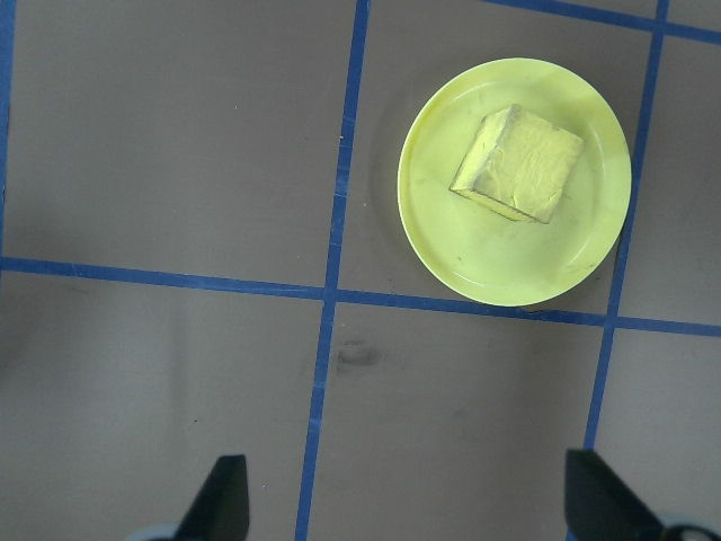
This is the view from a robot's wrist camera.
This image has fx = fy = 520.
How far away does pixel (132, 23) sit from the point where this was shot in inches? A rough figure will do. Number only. 14
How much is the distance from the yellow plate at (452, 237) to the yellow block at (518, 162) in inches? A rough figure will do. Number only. 3
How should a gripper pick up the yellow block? Line the jaws up with two opposite sides of the block and squeeze gently before lifting.
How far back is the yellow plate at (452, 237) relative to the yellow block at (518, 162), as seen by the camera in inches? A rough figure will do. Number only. 2
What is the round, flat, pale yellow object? A plate
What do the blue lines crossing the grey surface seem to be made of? They seem to be made of strips of adhesive tape.
